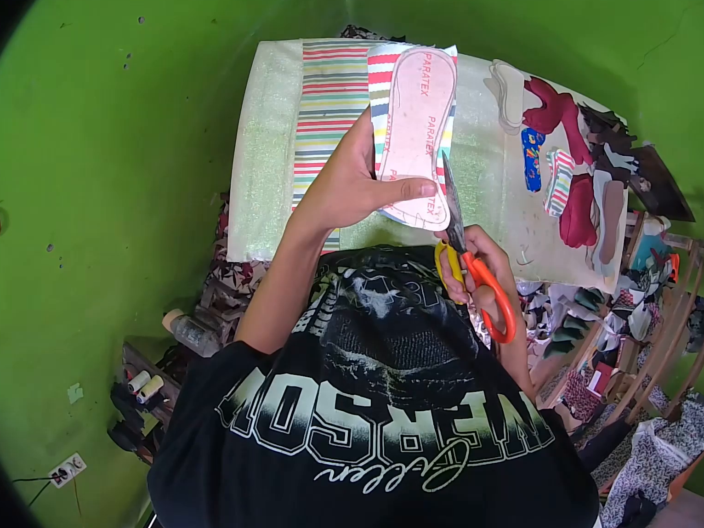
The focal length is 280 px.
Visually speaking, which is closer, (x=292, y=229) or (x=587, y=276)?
(x=292, y=229)

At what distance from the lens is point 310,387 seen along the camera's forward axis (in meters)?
0.220

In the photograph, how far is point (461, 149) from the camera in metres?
0.603

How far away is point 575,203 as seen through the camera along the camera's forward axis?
0.578 metres

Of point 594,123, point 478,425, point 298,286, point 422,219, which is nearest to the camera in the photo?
point 478,425

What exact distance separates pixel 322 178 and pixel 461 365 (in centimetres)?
22.1

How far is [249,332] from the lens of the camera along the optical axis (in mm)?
332

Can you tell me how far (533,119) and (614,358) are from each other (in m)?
1.059

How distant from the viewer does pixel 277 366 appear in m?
0.246

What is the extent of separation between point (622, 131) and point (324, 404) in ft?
3.340

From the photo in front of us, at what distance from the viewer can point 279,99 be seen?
602 mm

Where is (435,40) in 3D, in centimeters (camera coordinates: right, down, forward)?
(42.4, -125.5, 116.1)

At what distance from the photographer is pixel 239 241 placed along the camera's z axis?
0.682 meters

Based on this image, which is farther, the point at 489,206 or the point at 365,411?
the point at 489,206

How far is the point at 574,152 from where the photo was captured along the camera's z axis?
0.567m

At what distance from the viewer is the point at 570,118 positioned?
0.553 m

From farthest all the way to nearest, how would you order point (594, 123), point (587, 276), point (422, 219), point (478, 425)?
point (587, 276)
point (594, 123)
point (422, 219)
point (478, 425)

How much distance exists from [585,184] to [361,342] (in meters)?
0.756

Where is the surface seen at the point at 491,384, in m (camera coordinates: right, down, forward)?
(0.134, 0.121, 0.237)

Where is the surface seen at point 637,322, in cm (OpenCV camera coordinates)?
(115.6, 25.5, 69.0)

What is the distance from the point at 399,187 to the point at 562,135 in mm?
704

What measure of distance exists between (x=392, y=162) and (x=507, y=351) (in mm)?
262

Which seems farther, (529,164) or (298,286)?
(529,164)
